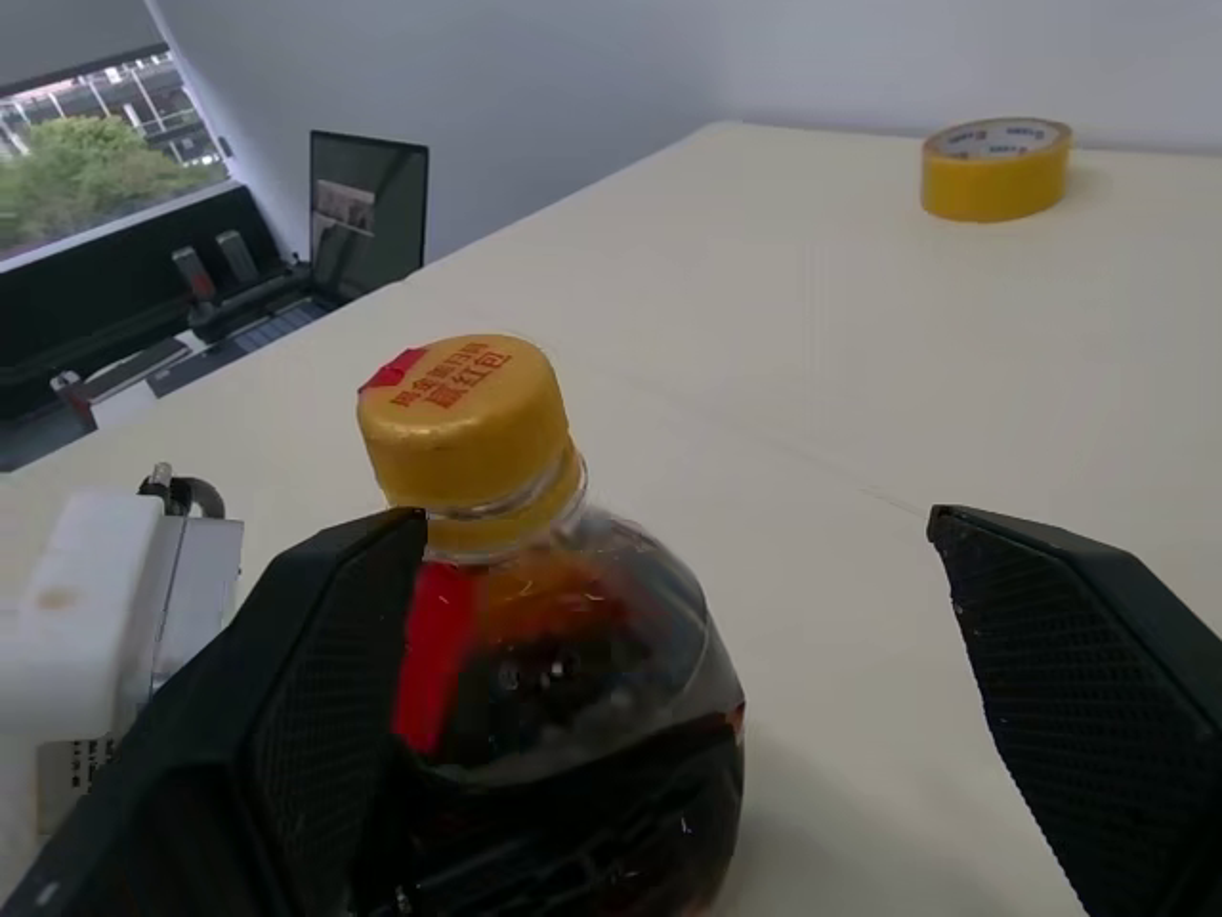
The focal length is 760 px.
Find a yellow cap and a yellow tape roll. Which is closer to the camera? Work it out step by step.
Yellow cap: at (464, 425), depth: about 9.8 cm
Yellow tape roll: at (995, 170), depth: about 47.5 cm
Compare the depths: 9.8 < 47.5
Closer to the camera: yellow cap
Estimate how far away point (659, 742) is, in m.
0.125
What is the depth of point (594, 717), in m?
0.118
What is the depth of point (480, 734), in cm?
11.4
